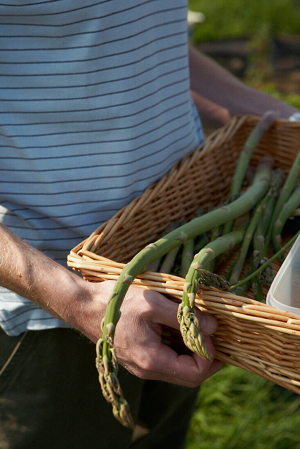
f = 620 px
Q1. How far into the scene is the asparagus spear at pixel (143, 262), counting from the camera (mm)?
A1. About 523 millimeters.

